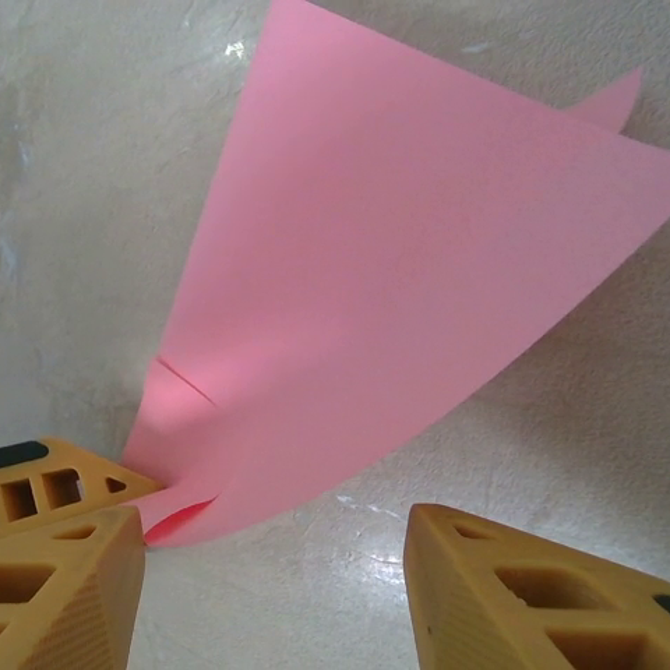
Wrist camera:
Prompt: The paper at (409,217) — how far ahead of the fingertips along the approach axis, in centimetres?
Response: approx. 4.7 centimetres

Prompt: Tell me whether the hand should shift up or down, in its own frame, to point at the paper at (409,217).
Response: up

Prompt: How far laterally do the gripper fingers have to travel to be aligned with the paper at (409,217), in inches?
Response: right: 1.1 inches

